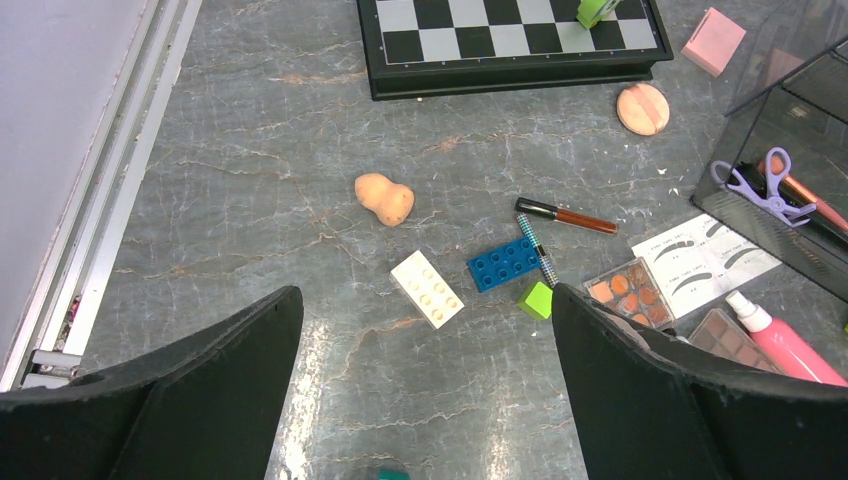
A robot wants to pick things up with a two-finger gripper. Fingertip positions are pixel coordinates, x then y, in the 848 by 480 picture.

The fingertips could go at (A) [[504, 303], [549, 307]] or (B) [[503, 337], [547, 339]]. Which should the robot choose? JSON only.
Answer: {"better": "A", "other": "misses"}

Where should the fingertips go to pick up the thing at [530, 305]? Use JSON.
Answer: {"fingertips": [[505, 298], [549, 304]]}

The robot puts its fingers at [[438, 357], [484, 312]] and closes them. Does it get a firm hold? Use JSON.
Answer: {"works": false, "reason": "misses"}

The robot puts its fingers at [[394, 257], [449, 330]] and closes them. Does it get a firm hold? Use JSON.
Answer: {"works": true}

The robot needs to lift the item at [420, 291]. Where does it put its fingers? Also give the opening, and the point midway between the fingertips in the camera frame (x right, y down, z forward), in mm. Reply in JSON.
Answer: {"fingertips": [[402, 309], [447, 272]], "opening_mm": 53, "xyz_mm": [-5, 44, 386]}

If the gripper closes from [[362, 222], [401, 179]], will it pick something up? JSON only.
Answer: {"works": true}

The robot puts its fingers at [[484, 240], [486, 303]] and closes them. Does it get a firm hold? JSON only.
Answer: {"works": true}

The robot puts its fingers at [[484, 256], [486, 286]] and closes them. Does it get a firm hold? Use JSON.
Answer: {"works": false, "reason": "too_narrow"}

